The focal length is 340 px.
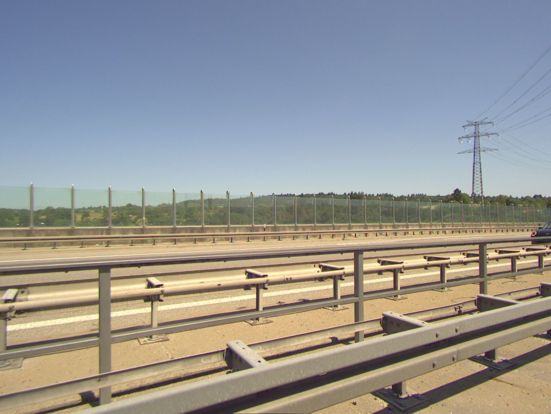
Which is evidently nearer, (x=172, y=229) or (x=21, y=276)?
(x=21, y=276)

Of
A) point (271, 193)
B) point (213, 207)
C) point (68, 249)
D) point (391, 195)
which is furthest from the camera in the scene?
point (213, 207)

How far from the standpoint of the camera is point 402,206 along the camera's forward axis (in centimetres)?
3568

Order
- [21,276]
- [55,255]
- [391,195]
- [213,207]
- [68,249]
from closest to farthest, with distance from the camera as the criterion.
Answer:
[21,276] < [55,255] < [68,249] < [391,195] < [213,207]

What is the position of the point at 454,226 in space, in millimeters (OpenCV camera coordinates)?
(19776, 2048, 37800)

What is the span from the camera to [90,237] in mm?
19219

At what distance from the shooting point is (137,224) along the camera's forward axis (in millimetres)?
21807

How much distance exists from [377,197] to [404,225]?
3.72m

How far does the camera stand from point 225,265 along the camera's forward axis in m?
10.6

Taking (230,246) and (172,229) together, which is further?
(172,229)

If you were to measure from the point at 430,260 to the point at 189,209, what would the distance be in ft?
172

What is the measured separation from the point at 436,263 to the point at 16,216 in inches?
834

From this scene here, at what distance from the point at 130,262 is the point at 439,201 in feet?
118

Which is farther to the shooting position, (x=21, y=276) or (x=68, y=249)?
(x=68, y=249)

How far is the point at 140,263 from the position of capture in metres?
11.5

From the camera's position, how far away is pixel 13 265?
1108 cm

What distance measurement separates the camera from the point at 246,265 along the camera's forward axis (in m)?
10.4

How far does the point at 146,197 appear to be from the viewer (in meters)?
22.2

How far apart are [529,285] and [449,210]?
36535 mm

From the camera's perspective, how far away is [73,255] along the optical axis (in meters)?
14.3

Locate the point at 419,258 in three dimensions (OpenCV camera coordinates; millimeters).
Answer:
(2820, 970, 6684)

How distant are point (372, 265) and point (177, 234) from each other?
18.2m

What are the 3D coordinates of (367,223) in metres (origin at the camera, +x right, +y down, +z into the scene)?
(8.78, 1.55, 32.55)
